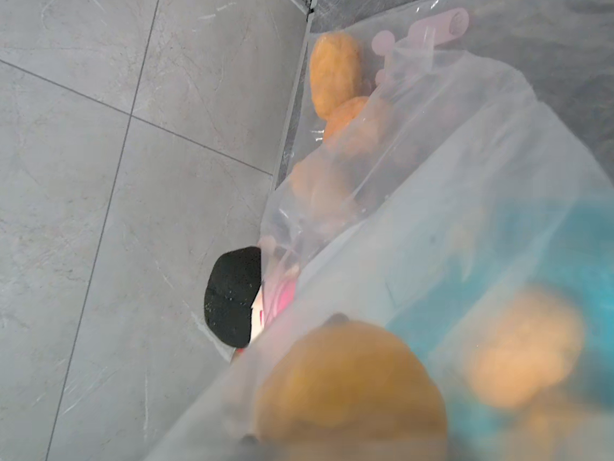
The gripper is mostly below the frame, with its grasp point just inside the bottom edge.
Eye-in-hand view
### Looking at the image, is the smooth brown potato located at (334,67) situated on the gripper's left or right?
To reach the smooth brown potato located at (334,67), the hand has to go left.

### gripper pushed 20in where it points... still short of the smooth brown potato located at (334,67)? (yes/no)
No.

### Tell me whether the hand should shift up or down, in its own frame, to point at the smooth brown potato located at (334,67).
In gripper coordinates, pointing straight at the smooth brown potato located at (334,67) requires the gripper to move up.

